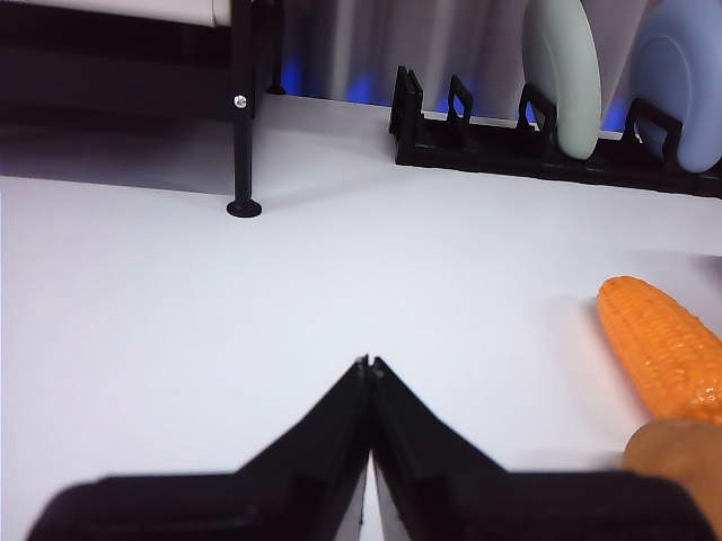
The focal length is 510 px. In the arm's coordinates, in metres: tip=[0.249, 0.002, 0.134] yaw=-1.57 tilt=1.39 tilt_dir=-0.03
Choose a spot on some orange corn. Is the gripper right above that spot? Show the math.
Orange corn: at (668, 352)
Where the gripper would land: below the image
Gap right in the image ≈ 0.167 m
Gap up in the image ≈ 0.110 m
Image right, in the arm's axes = (cos(yaw), sin(yaw)) = (cos(-1.57), sin(-1.57)) = (0.001, -1.000)
Image up, in the arm's axes = (-sin(yaw), cos(yaw)) = (1.000, 0.001)
Move = gap right × image right + gap up × image up = 0.167 × (0.001, -1.000) + 0.110 × (1.000, 0.001) = (0.110, -0.167) m
Target = tip + move = (0.249, 0.002) + (0.110, -0.167) = (0.359, -0.165) m
Distance to move = √(0.110² + (-0.167)²) = 0.200 m
Lined up (within 0.02 m)? 0.200 ≥ 0.02, so no
